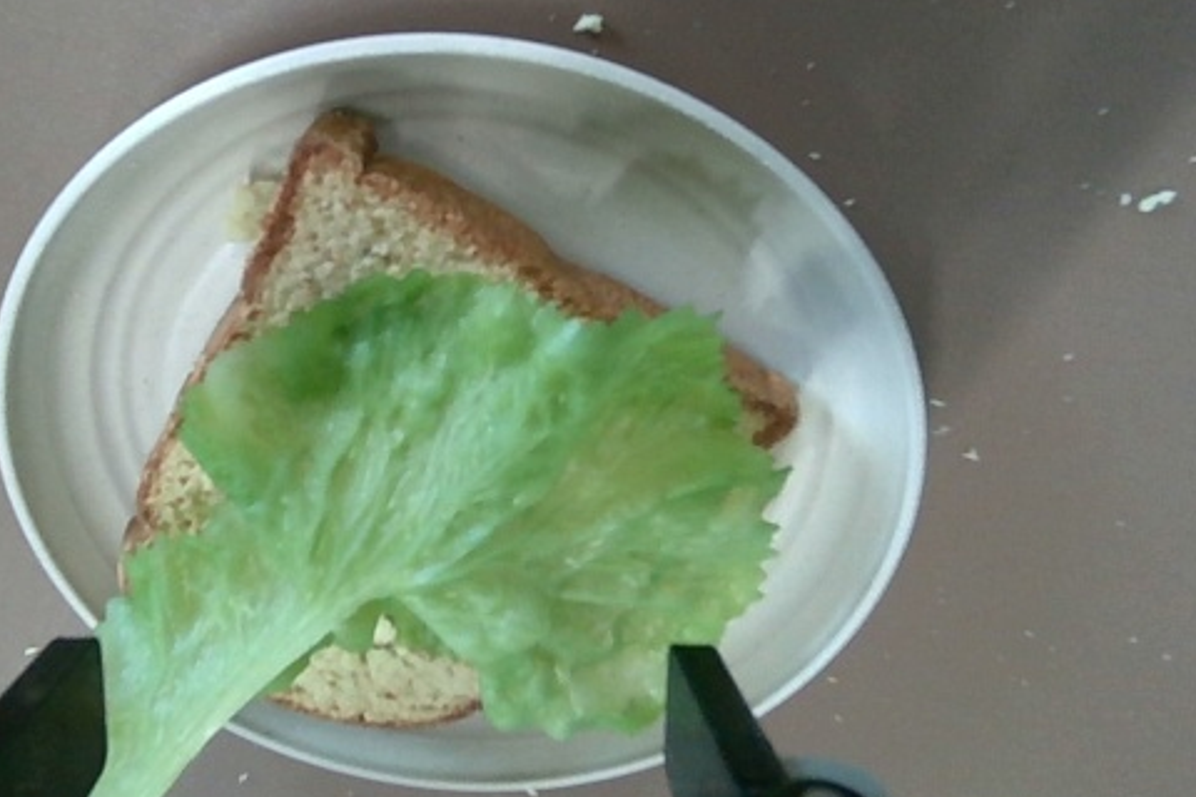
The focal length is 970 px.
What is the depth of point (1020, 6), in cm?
17.8
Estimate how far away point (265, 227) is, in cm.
19.0
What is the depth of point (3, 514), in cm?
26.4
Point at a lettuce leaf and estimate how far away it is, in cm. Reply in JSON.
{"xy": [479, 466], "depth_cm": 15.9}
